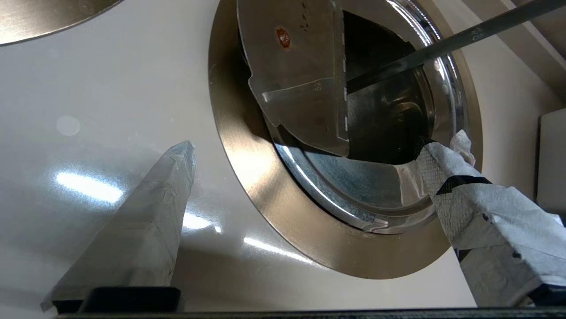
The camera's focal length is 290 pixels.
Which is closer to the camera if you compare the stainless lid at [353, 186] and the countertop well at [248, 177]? That would be the countertop well.
